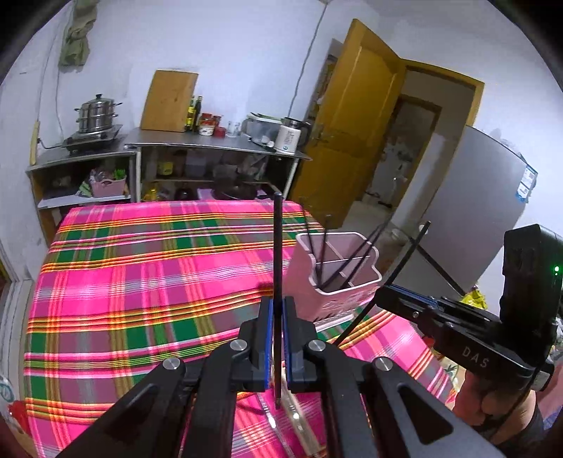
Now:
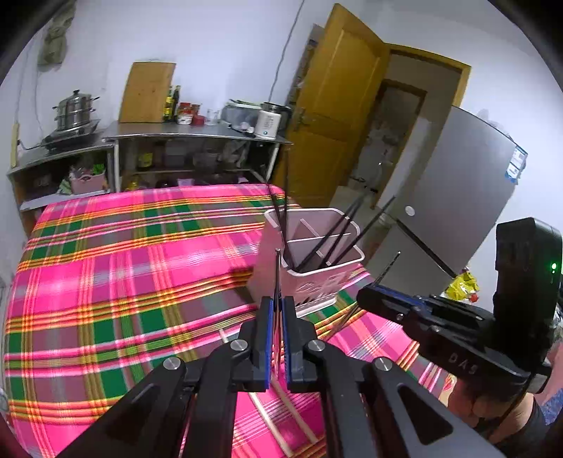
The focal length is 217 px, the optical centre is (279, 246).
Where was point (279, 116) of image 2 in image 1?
[299, 132]
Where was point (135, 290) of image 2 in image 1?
[168, 300]
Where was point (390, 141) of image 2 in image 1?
[405, 157]
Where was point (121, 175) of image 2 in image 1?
[142, 182]
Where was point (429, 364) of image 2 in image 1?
[436, 375]
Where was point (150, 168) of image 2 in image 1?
[170, 176]
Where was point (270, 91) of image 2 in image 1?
[289, 105]
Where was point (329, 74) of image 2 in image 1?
[348, 91]
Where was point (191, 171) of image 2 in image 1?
[211, 181]
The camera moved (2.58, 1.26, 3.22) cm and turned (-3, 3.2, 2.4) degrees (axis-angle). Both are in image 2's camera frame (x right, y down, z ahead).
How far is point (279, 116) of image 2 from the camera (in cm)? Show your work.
Same point in image 1: (299, 132)
Lens distortion: too large to triangulate
Depth by eye ≈ 118.3 cm
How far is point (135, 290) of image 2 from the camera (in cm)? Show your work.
Same point in image 1: (168, 300)
Lens distortion: too large to triangulate
Depth by eye ≈ 27.6 cm
